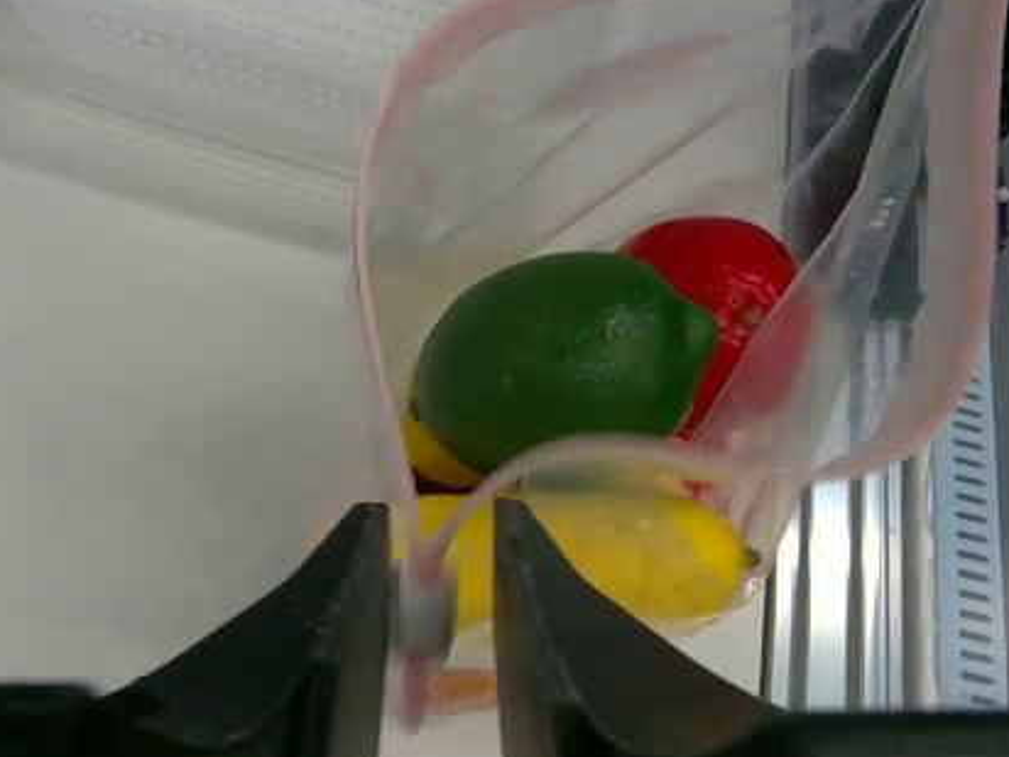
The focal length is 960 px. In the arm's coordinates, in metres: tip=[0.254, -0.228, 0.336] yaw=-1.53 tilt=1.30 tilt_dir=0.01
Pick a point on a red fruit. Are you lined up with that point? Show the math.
Red fruit: pixel (726, 265)
Spot straight below the gripper: (368, 733)
Error right in the image ~ 0.108 m
Error up in the image ~ 0.132 m
Image right, in the arm's axes = (cos(yaw), sin(yaw)) = (cos(-1.53), sin(-1.53)) = (0.041, -0.999)
Image up, in the arm's axes = (-sin(yaw), cos(yaw)) = (0.999, 0.041)
Move = error right * image right + error up * image up = 0.108 * (0.041, -0.999) + 0.132 * (0.999, 0.041) = (0.136, -0.102) m
New position = tip + move = (0.254, -0.228) + (0.136, -0.102) = (0.390, -0.330) m
Length of the move = sqrt(0.136**2 + (-0.102)**2) = 0.170 m
Lined up (within 0.02 m)? 0.170 >= 0.02, so no
